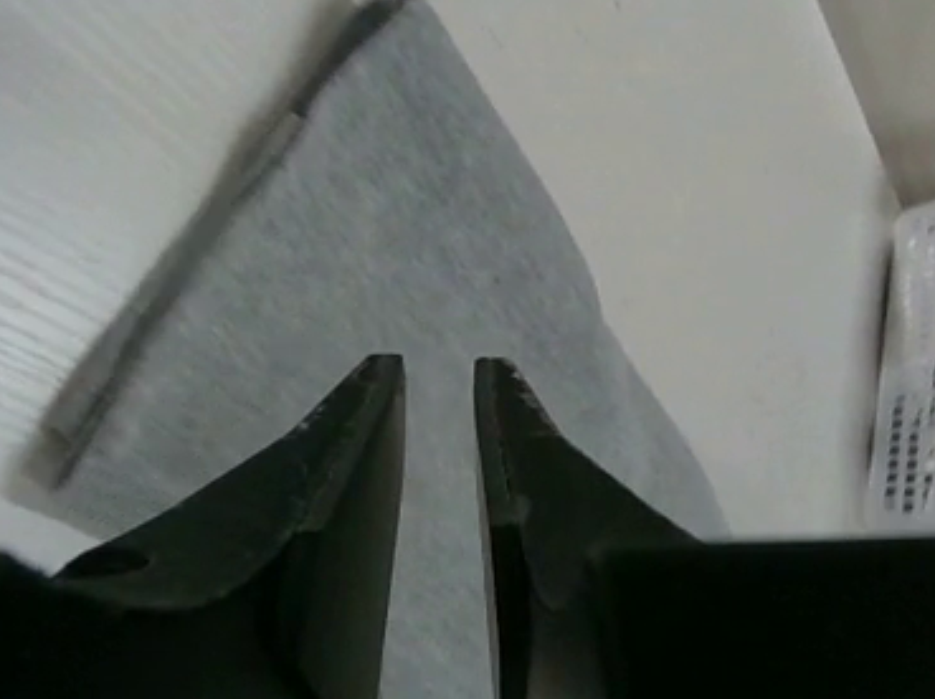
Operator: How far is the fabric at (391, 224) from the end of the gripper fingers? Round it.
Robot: 6 inches
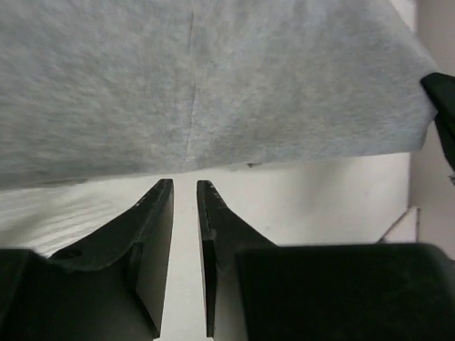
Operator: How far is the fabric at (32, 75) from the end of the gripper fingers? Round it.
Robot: 3 inches
